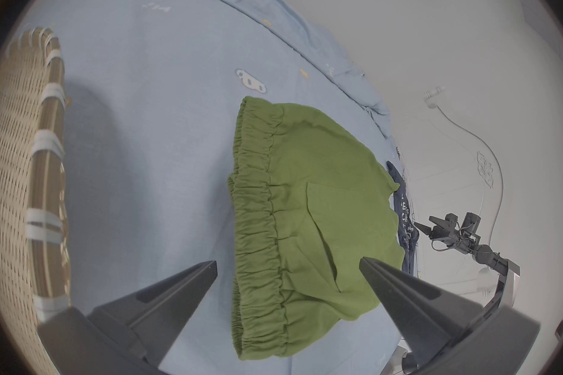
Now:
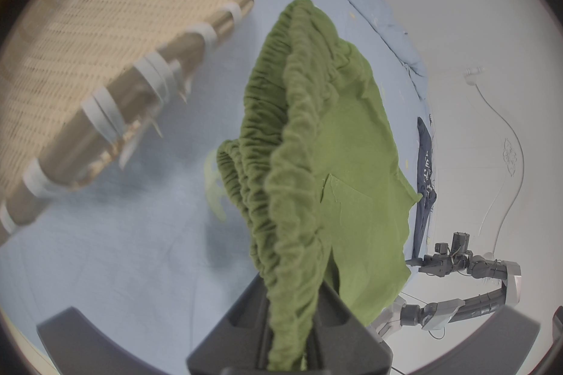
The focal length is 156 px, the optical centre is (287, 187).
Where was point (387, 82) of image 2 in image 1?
hidden
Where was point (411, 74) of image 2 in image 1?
[373, 115]
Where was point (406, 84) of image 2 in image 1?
[370, 130]
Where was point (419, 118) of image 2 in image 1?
[388, 163]
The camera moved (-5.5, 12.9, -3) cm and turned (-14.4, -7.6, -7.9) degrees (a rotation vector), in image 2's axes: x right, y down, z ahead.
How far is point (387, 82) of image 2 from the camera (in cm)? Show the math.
Match in image 1: hidden, so can't triangulate
Depth by eye ≈ 34.0 cm
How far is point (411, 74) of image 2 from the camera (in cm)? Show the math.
Match in image 1: (373, 115)
Lens distortion: too large to triangulate
Depth by eye ≈ 56.0 cm
